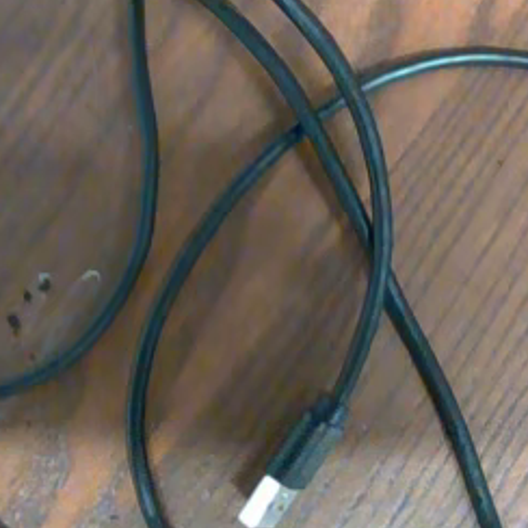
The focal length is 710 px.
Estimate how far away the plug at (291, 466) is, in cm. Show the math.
Physical size: about 3.4 cm
Edge pixels: (248, 526), (337, 403)
Apparent size = sqrt((337 - 248)^2 + (526 - 403)^2) = 152 px
Distance = focal length * physical size / apparent size = 710 * 3.4 / 152 = 15.9 cm
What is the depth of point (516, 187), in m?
0.18
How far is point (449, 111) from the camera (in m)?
0.18
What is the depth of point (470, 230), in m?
0.18
